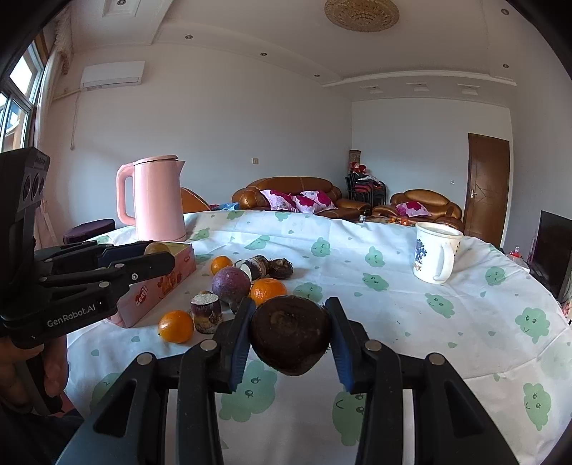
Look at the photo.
Q: Compute the depth difference, the surface at x=229, y=109 minus the surface at x=336, y=254.
A: 6.7 ft
Q: Depth estimate for the surface at x=450, y=174, please.
A: 10.1 ft
Q: Which has the larger depth value, the surface at x=283, y=365 or the surface at x=221, y=394?
A: The surface at x=221, y=394
Q: please estimate depth for the surface at x=276, y=65
A: 9.0 ft
Q: Estimate the distance from the camera to the surface at x=352, y=87.
A: 11.1 ft
Q: What is the distance between the surface at x=221, y=394 and the surface at x=276, y=65, measured point to point?
A: 13.3 ft
